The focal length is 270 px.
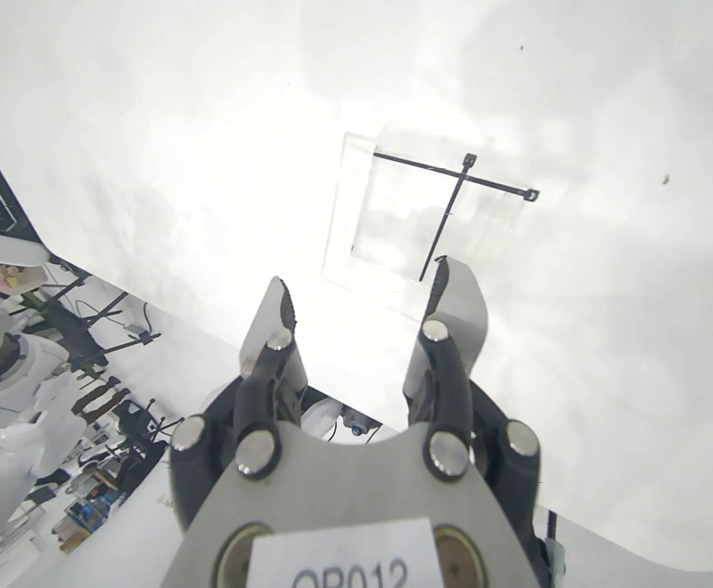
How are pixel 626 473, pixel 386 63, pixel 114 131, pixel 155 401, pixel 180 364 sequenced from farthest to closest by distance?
pixel 155 401 > pixel 180 364 > pixel 114 131 > pixel 626 473 > pixel 386 63

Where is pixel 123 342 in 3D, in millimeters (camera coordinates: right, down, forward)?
(-2516, 644, 2609)

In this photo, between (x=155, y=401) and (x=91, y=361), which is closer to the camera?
(x=91, y=361)

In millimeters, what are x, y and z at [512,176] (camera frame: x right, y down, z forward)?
(86, -60, 141)

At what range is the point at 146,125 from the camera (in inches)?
9.22

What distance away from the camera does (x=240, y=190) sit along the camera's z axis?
0.223m

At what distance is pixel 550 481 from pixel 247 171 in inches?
15.20

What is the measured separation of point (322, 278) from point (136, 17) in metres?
0.247

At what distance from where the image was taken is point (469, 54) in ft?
0.412

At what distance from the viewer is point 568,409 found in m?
0.190

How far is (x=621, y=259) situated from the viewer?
0.455 ft

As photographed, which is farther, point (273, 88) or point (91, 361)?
point (91, 361)

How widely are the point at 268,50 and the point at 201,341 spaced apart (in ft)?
7.652

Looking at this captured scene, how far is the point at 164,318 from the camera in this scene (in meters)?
2.098

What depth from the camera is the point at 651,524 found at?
20.6cm

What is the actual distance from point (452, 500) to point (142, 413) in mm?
4715

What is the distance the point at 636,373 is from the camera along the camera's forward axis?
16.1 centimetres

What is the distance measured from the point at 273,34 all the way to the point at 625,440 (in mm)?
370

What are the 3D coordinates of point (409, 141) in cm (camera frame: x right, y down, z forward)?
(3.0, -8.7, 15.4)

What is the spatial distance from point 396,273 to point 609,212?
0.125 m

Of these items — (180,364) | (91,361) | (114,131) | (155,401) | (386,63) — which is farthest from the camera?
(155,401)

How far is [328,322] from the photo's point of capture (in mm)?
253

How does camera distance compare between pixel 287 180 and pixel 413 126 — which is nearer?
pixel 413 126
